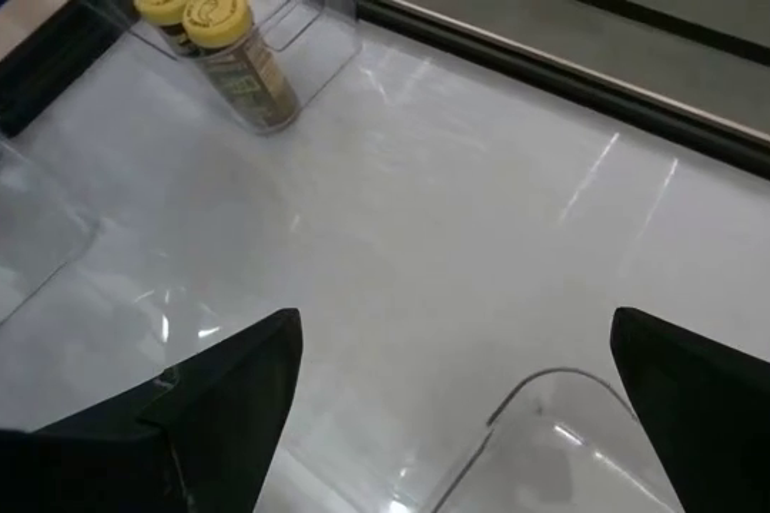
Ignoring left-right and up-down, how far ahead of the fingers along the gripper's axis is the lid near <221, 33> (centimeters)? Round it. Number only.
27
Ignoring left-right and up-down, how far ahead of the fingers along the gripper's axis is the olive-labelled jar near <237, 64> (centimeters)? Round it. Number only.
29
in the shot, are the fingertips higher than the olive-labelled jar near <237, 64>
no
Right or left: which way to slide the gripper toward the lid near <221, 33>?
left
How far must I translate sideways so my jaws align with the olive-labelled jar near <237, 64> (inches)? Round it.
6 left
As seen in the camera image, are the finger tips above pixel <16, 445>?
yes
